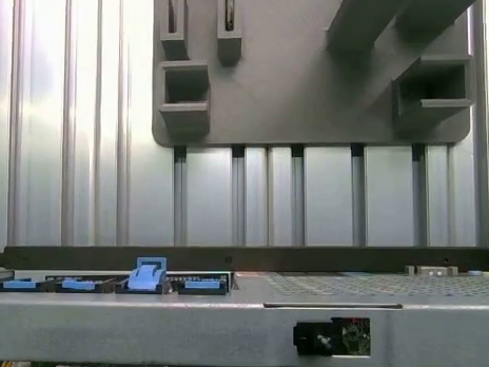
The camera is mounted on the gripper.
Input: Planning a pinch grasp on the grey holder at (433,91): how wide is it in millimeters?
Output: ~45 mm
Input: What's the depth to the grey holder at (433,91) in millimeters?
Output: ~254 mm
